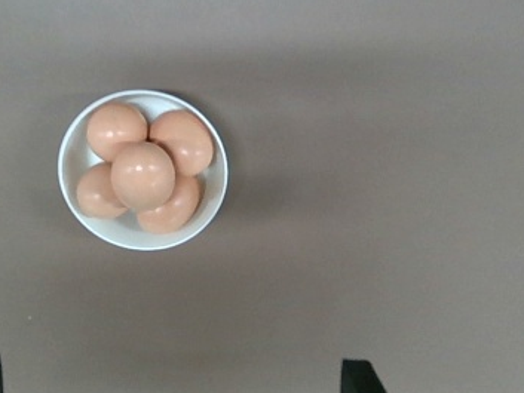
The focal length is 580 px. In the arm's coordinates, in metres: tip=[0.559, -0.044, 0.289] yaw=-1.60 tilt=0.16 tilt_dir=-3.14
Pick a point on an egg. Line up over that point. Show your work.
Egg: at (178, 131)
Going straight down, the gripper lands at: (192, 152)
Offset right in the image ≈ -0.009 m
Offset up in the image ≈ 0.015 m
Image right, in the arm's axes = (cos(yaw), sin(yaw)) = (cos(-1.60), sin(-1.60)) = (-0.029, -1.000)
Image up, in the arm's axes = (-sin(yaw), cos(yaw)) = (1.000, -0.029)
Move = offset right × image right + offset up × image up = -0.009 × (-0.029, -1.000) + 0.015 × (1.000, -0.029) = (0.015, 0.009) m
Goal = tip + move = (0.559, -0.044) + (0.015, 0.009) = (0.574, -0.035) m
Length of the move = √(0.015² + 0.009²) = 0.017 m
Lined up to begin with (within 0.02 m)? 0.017 < 0.02, so yes
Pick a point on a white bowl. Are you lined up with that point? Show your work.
White bowl: at (123, 233)
Going straight down, the gripper lands at: (192, 152)
Offset right in the image ≈ -0.053 m
Offset up in the image ≈ -0.065 m
Image right, in the arm's axes = (cos(yaw), sin(yaw)) = (cos(-1.60), sin(-1.60)) = (-0.029, -1.000)
Image up, in the arm's axes = (-sin(yaw), cos(yaw)) = (1.000, -0.029)
Move = offset right × image right + offset up × image up = -0.053 × (-0.029, -1.000) + (-0.065) × (1.000, -0.029) = (-0.063, 0.055) m
Goal = tip + move = (0.559, -0.044) + (-0.063, 0.055) = (0.496, 0.011) m
Length of the move = √((-0.063)² + 0.055²) = 0.084 m
Lined up (within 0.02 m)? 0.084 ≥ 0.02, so no
